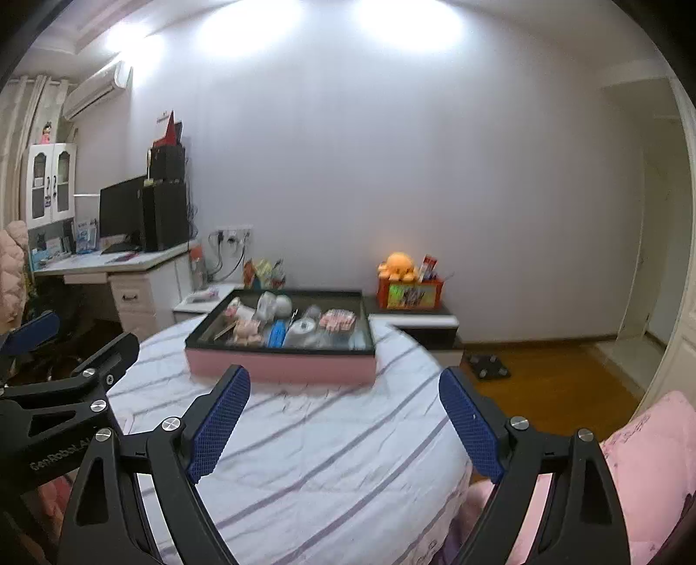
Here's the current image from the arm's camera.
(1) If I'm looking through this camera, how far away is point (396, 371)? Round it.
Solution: 0.39 m
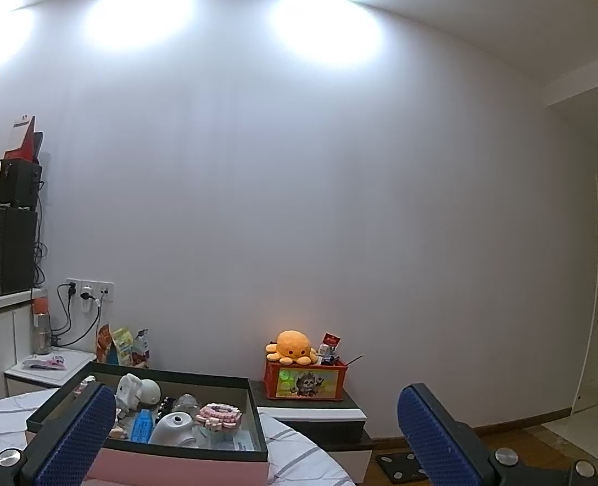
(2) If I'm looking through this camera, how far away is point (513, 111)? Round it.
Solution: 1.91 m
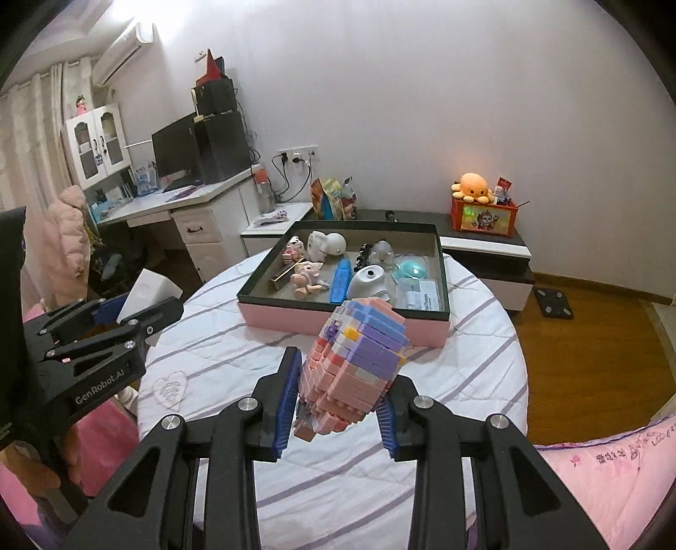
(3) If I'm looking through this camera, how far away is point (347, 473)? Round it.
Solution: 0.20 m
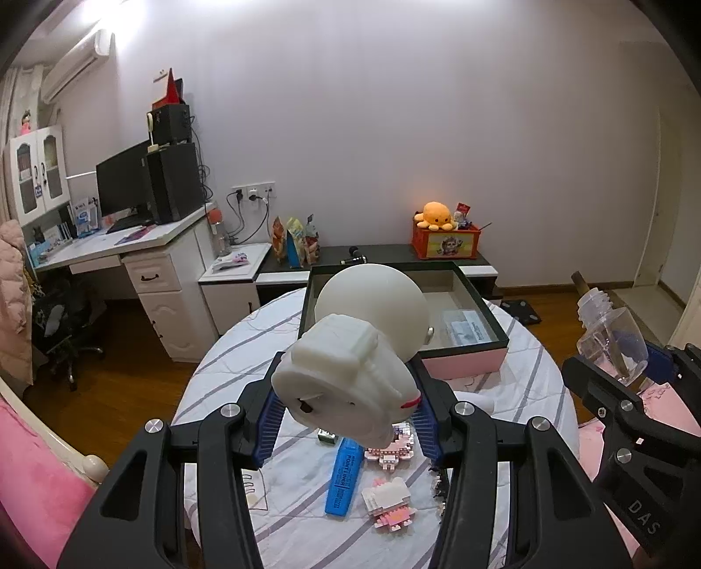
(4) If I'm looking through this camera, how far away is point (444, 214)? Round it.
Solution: 1.21 m
